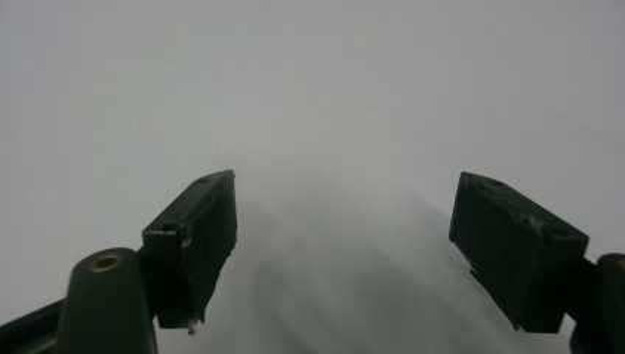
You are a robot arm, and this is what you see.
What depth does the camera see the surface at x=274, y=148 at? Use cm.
17.3 cm

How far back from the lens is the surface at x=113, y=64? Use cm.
20.8 cm

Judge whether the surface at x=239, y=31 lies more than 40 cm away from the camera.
no

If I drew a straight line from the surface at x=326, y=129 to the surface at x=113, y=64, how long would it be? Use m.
0.147 m

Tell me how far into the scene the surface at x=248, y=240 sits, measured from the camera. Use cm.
14.1 cm

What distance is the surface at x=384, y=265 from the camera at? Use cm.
13.7 cm

